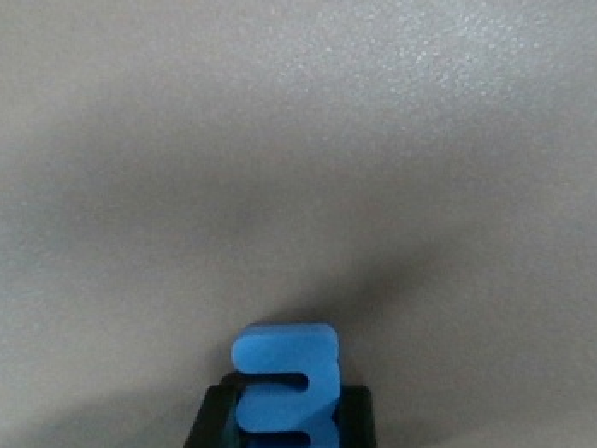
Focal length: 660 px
Judging by eye, pixel column 195, row 57 is 147 millimetres from the camera.
Pixel column 277, row 183 has a depth from the camera of 150 millimetres.
From the lens, pixel column 502, row 76 is about 142 millimetres away.
From the lens, pixel column 81, row 103 is about 151 millimetres away.
The photo places pixel column 118, row 378 at a depth of 160 millimetres.
The z-distance from the camera to pixel column 488, row 347 is 152 millimetres.
The camera is separated from pixel column 159, row 310 by 157 millimetres.
